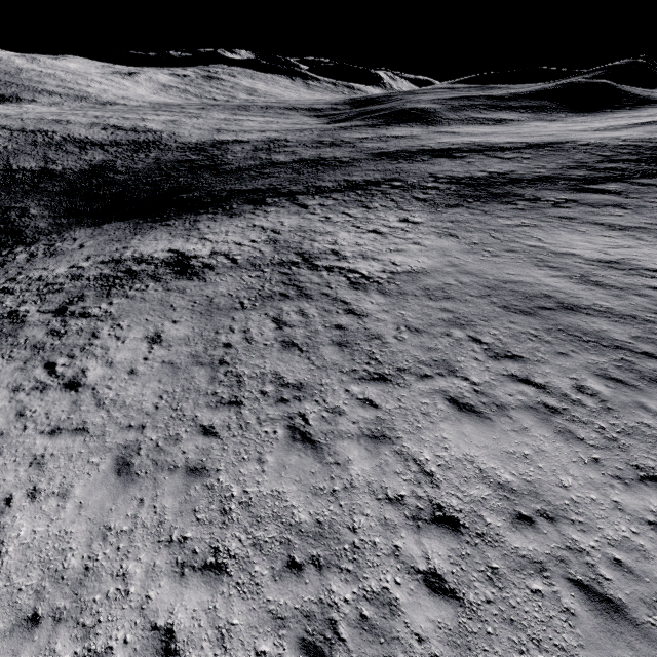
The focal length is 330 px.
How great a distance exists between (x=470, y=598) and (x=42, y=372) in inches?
565

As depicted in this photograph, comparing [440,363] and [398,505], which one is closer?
[398,505]

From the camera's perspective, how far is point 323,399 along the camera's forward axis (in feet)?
29.5

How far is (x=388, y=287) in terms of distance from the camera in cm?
1470

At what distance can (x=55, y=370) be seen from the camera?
464 inches

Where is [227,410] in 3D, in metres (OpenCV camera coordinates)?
(-2.76, 2.23, 8.98)

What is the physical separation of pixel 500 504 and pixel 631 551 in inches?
75.5

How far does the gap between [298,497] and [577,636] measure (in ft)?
15.1

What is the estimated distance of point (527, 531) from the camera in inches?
225

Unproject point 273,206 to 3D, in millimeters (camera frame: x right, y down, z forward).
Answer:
(-5329, -11804, 31875)

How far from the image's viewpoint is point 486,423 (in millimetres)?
7793

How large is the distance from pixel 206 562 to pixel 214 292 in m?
12.8

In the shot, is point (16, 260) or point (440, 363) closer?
point (440, 363)

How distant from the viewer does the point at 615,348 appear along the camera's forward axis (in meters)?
9.79

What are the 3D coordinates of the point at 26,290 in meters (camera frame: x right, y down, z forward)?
(-20.19, -2.57, 21.94)

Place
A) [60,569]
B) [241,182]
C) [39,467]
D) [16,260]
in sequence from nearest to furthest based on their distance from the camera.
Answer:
[60,569]
[39,467]
[16,260]
[241,182]

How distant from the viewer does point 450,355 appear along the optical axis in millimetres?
10148

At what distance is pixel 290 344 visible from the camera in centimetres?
1155

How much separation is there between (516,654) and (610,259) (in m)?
17.2

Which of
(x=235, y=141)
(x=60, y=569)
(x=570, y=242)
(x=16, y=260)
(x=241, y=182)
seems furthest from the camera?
(x=235, y=141)

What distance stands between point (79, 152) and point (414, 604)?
88.7 m

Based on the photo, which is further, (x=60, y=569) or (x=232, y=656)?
(x=60, y=569)

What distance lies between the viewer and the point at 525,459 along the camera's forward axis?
6.90m
